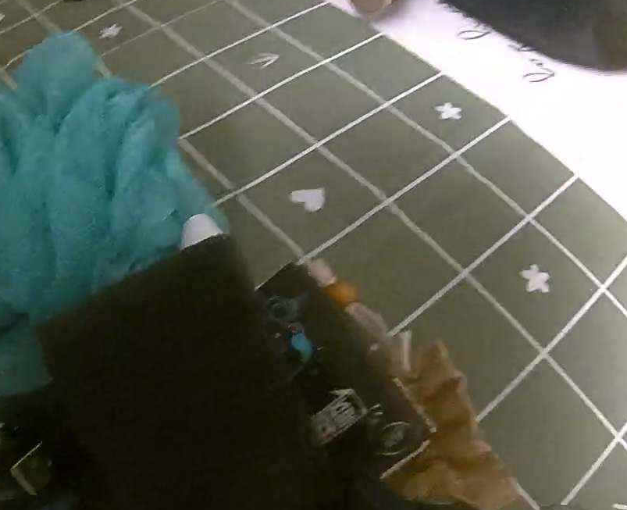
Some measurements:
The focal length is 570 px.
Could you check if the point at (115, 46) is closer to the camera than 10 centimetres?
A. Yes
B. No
B.
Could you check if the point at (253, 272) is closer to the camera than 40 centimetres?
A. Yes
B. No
A.
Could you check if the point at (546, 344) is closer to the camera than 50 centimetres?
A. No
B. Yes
B.
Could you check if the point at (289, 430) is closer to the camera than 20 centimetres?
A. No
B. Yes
B.
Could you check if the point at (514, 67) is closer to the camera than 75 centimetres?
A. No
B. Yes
B.
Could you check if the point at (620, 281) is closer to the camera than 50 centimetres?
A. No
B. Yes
B.
